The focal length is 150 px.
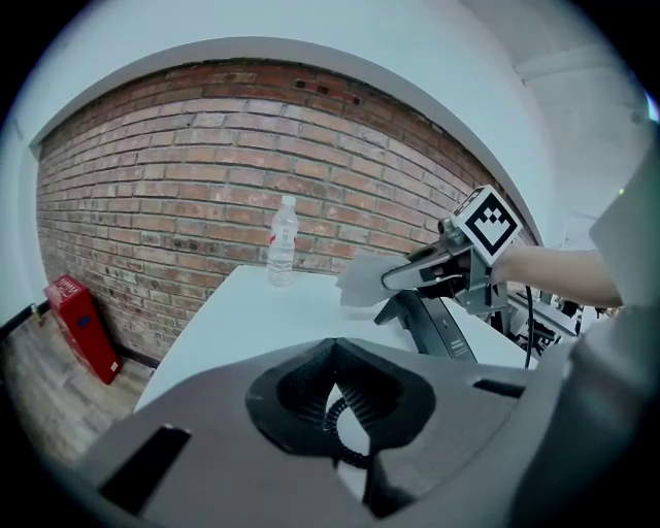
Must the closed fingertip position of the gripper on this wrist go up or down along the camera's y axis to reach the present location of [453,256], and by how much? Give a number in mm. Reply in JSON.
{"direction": "up", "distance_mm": 61}

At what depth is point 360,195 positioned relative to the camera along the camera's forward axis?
49.7 centimetres

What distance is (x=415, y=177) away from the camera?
51.8cm

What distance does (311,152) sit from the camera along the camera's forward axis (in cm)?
42.1

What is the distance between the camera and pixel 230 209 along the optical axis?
1.374 ft

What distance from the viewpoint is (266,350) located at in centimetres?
20.3

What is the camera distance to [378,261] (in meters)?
0.234

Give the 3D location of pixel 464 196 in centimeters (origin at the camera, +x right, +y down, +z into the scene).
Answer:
(66.0, -33.1, 59.9)

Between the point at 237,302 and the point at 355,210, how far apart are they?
0.438 metres

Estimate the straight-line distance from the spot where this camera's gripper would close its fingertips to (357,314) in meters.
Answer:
0.260

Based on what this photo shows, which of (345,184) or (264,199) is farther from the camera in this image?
(345,184)

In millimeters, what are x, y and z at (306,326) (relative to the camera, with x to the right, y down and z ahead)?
(-46, 119, 278)

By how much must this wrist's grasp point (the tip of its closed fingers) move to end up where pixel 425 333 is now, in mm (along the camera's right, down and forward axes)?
(139, 57, 100)

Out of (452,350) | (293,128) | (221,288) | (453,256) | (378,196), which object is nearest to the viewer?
(453,256)

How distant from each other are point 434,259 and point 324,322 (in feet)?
0.746

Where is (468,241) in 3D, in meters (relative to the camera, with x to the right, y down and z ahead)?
(0.159, -0.025, 0.145)

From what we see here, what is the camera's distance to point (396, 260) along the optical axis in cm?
22.6

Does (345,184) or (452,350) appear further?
(345,184)

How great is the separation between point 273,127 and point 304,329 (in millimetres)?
560

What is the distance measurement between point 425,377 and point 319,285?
42.3cm

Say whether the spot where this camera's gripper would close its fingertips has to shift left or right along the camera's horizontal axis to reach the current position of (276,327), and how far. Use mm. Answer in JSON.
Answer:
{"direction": "left", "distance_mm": 104}

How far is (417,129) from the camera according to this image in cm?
45.6

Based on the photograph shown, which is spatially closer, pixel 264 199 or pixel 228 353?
pixel 228 353

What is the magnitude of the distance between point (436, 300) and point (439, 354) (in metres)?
0.124

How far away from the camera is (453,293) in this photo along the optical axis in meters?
0.195

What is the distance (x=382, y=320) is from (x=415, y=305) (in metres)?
0.086

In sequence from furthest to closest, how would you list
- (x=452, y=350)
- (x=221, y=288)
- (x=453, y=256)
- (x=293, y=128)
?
(x=293, y=128), (x=221, y=288), (x=452, y=350), (x=453, y=256)
